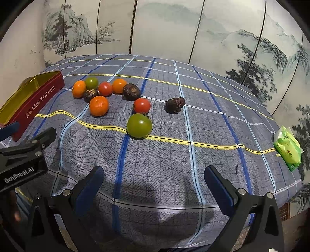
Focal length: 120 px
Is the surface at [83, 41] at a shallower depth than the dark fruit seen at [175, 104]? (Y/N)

N.

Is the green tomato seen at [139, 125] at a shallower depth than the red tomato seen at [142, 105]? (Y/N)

Y.

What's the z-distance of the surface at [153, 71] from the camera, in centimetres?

40.3 centimetres.

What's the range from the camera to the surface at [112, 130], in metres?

0.186 metres.

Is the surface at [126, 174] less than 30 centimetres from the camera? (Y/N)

Y.

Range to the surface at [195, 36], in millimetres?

666 millimetres.

